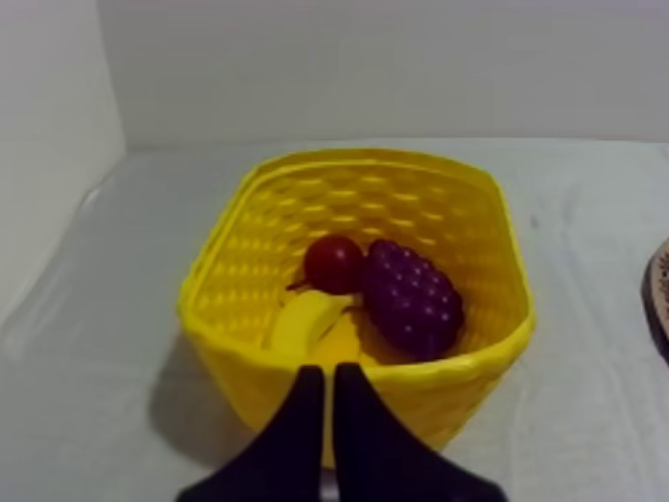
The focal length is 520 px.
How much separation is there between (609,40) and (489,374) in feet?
1.789

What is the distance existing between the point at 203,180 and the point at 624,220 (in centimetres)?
47.7

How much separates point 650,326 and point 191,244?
1.396ft

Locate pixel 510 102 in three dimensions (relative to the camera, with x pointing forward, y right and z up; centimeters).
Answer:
(62.3, 22.9, 19.3)

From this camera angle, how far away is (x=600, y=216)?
482 mm

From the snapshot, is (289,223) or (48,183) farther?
(48,183)

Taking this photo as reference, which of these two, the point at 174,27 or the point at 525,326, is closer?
the point at 525,326

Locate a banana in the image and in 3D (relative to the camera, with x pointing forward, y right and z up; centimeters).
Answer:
(309, 326), at (36.4, -1.8, -5.3)

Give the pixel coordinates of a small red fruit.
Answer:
(334, 263)

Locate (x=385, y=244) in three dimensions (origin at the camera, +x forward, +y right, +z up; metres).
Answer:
(0.389, 0.038, 0.005)

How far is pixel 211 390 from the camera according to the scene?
0.352 metres

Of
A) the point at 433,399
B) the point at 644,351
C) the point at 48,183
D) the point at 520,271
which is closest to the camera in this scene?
the point at 433,399

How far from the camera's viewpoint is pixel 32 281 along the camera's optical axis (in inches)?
18.54

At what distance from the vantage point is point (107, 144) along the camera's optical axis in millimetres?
629

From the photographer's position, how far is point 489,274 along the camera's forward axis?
334 millimetres

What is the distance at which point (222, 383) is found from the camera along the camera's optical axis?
0.856 ft

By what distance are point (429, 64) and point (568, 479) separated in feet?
1.641

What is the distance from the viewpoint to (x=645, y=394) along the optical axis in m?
0.307

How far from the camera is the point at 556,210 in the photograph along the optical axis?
499 mm
